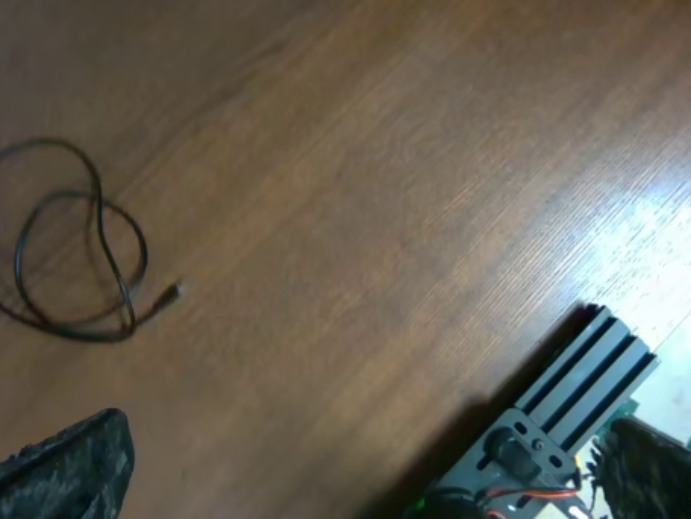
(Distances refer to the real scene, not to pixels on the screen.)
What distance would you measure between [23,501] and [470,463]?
1.084 feet

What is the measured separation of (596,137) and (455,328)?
19.0 centimetres

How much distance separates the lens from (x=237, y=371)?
1.278 feet

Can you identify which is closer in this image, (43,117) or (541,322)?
(541,322)

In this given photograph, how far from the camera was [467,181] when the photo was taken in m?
0.386

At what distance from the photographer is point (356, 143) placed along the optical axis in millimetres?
391

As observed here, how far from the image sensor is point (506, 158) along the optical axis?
0.385m

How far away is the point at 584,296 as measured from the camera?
37.7cm

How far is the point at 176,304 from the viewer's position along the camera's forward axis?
39.4cm

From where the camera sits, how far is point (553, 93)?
385mm

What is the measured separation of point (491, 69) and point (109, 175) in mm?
317

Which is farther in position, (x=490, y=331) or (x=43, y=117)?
(x=43, y=117)

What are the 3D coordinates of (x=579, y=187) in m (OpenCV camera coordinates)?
(0.187, -0.057, 0.381)

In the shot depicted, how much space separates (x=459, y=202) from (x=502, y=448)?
0.186 meters

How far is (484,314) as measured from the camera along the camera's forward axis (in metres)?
0.381

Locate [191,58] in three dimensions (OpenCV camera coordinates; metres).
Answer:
(-0.123, -0.162, 0.401)

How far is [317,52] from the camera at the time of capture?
39.6cm

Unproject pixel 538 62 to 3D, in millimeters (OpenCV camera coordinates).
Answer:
(156, -158, 386)

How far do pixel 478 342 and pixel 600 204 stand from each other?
14.7cm

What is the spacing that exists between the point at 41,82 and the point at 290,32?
20.4cm
